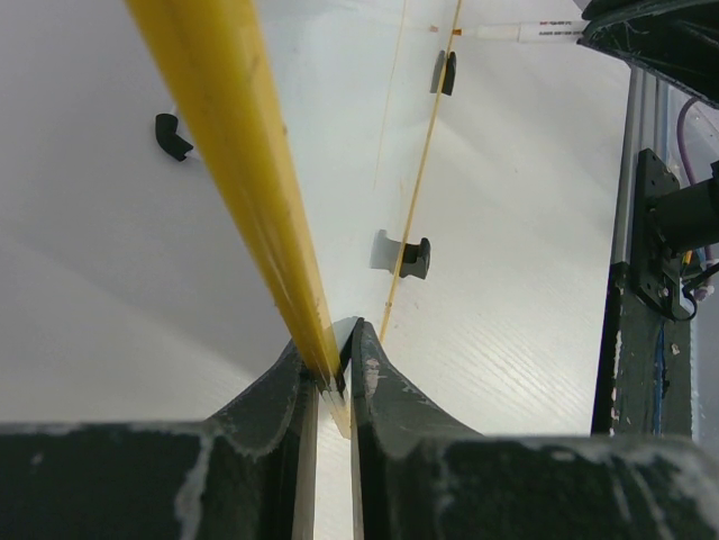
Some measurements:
Operator: Guess how far the spot at <669, 413> is from the lens.
Robot: 17.2 inches
Operator: What's the length of the vector from the spot at <571, 244> to the spot at <26, 401>?
Robot: 16.1 inches
Operator: depth of the spot at <53, 48>
Robot: 8.9 inches
Operator: Please tell me the depth of the spot at <24, 261> as seen from the camera.
Robot: 7.7 inches
Operator: Depth to the spot at <595, 241>, please.
Robot: 18.1 inches
Operator: Calculate the distance from the spot at <595, 241> to the spot at <94, 169>.
Robot: 16.5 inches
Operator: Could you check which is nearer to the camera, the spot at <94, 169> or the spot at <26, 401>?
Robot: the spot at <26, 401>
Operator: Is the spot at <571, 244> in excess of 35 inches from the lens? Reply YES or NO.
Robot: NO
